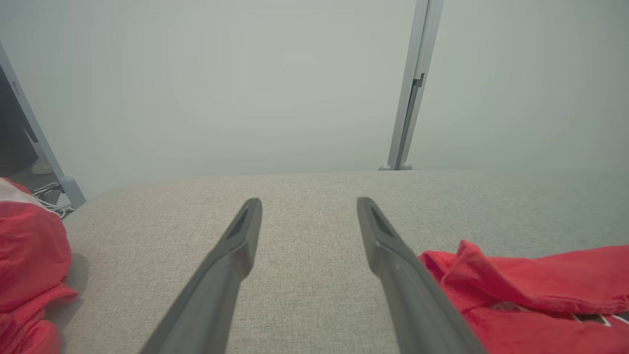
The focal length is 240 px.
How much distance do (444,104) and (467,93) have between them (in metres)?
0.07

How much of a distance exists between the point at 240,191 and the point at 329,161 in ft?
1.33

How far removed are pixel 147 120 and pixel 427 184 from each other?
686 millimetres

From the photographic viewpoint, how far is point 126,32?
20.38 inches

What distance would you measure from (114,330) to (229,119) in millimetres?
549

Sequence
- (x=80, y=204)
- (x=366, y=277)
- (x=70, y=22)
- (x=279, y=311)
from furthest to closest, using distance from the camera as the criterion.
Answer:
(x=80, y=204), (x=70, y=22), (x=366, y=277), (x=279, y=311)

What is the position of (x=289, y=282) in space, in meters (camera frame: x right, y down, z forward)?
(-0.023, 0.086, 0.219)

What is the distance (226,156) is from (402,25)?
0.56 m

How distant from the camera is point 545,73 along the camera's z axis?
2.117 ft

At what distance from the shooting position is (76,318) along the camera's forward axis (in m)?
0.19

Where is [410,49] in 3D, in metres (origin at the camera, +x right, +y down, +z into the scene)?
(0.239, -0.346, 0.595)

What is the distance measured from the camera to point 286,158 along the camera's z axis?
71.2 cm

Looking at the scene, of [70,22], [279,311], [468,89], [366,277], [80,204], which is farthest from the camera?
[80,204]

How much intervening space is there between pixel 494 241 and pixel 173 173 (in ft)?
2.50

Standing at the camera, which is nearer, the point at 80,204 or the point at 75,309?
the point at 75,309

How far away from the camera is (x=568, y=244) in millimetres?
258

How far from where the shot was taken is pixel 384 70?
2.009 feet

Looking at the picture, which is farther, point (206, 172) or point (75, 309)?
point (206, 172)

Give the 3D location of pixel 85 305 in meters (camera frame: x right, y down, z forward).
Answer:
(-0.201, 0.103, 0.200)

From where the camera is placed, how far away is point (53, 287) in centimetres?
18.5

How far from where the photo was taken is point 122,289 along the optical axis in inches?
8.43

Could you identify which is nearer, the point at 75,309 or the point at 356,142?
the point at 75,309

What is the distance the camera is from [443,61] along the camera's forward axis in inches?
24.36
